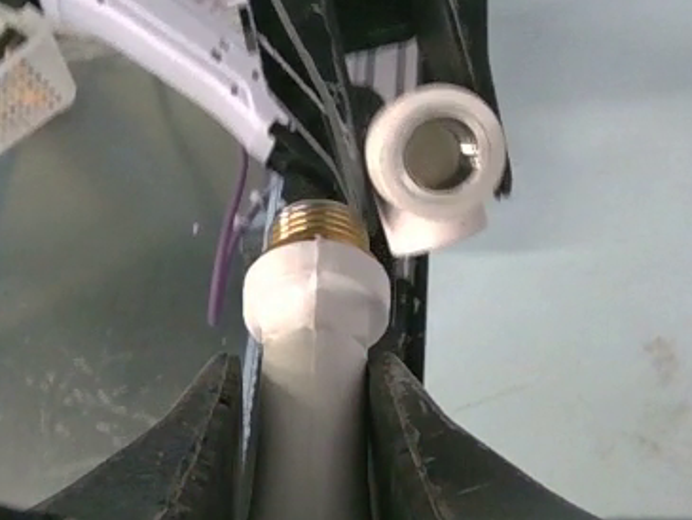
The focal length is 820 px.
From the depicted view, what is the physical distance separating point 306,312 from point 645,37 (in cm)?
64.7

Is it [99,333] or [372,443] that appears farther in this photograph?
[99,333]

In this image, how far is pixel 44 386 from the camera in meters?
0.700

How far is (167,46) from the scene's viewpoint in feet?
1.815

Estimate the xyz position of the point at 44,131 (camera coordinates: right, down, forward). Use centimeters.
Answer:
(-32.7, -13.8, 86.9)

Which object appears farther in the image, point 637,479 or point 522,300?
point 522,300

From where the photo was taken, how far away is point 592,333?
0.586 meters

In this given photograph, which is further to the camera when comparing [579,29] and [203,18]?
[579,29]

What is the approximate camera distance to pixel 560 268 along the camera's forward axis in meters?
0.617

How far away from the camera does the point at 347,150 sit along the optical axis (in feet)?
0.825

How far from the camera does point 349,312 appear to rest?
141 millimetres

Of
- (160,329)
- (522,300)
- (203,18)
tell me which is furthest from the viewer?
(160,329)

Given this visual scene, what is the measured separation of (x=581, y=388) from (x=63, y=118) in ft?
1.993

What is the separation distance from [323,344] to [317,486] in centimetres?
2.7

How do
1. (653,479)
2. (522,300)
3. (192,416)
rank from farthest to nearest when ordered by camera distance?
(522,300) > (653,479) > (192,416)

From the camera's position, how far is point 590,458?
0.543 metres

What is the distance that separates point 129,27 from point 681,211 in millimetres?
416

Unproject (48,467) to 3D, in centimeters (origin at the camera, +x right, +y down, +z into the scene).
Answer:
(-24.6, 17.1, 65.8)

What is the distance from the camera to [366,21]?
0.958 feet

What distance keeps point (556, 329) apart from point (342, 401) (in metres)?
0.490

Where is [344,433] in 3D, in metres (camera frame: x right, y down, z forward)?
(0.000, 0.027, 0.125)

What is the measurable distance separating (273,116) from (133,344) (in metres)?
0.254

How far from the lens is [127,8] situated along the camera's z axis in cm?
54.5
